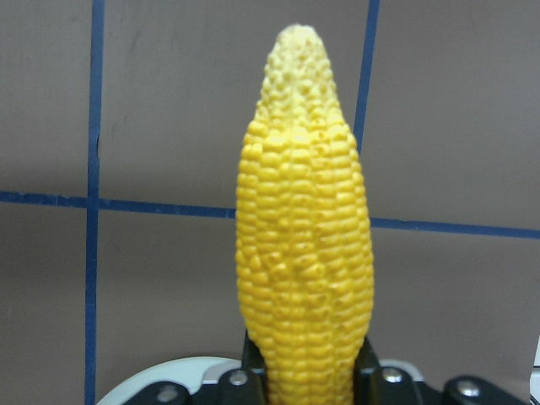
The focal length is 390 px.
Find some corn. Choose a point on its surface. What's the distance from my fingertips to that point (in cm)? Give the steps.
Where the fingertips would meet: at (302, 344), depth ≈ 16.0 cm
Corn: at (305, 256), depth ≈ 12.0 cm
Ahead = object depth - fingertip depth = 12.0 - 16.0 = -4.0 cm
Right of the fingertips ≈ -0.2 cm
Down from the fingertips ≈ -4.1 cm
Straight-line distance = √(ahead² + right² + down²) = √((-4.0)² + (-0.2)² + (-4.1)²) = 5.7 cm
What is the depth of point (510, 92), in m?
0.381
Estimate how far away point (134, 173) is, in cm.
35.4
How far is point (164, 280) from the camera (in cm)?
37.3
